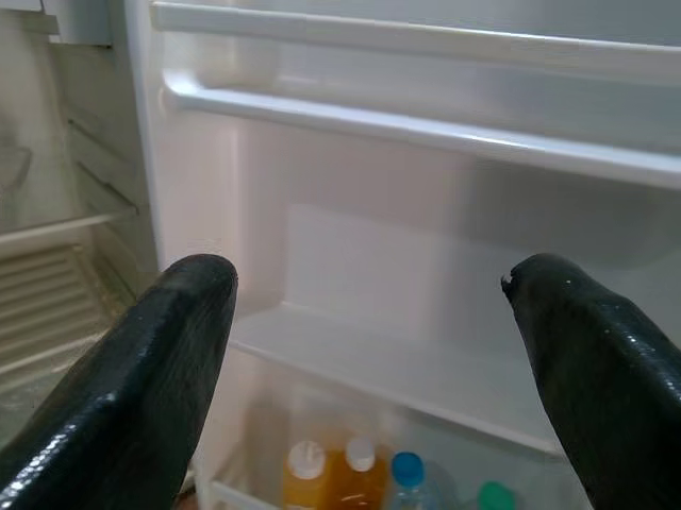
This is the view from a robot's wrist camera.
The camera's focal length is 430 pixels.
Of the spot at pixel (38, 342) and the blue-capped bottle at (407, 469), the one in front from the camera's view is the blue-capped bottle at (407, 469).
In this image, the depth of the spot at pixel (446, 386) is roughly 30.6 cm.
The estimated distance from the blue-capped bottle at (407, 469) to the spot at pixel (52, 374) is 41.5 cm.
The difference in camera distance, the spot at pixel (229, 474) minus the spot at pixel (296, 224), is 13.8 cm.
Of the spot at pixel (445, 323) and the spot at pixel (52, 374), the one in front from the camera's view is the spot at pixel (445, 323).
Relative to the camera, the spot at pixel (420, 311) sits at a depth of 30.9 cm.
